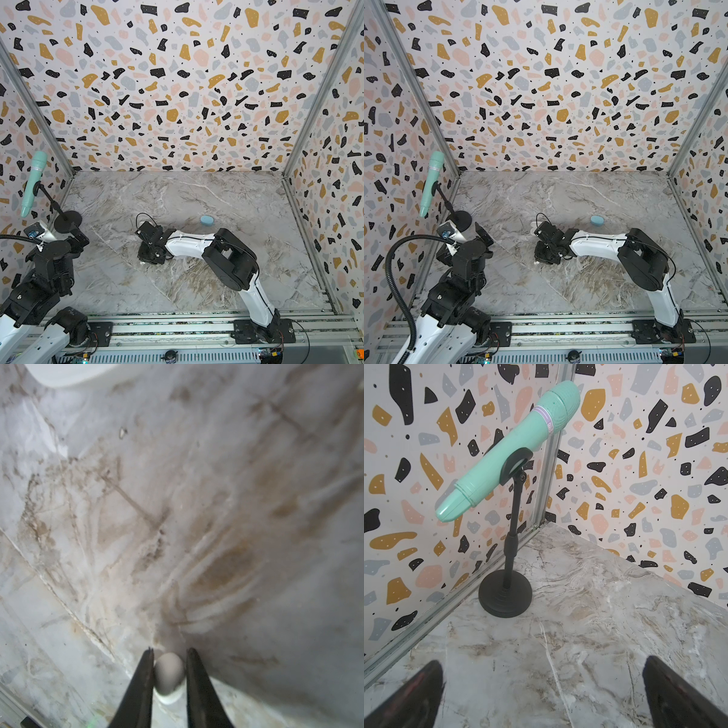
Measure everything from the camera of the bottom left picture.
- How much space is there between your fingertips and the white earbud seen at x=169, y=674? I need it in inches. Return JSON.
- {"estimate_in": 0.2}
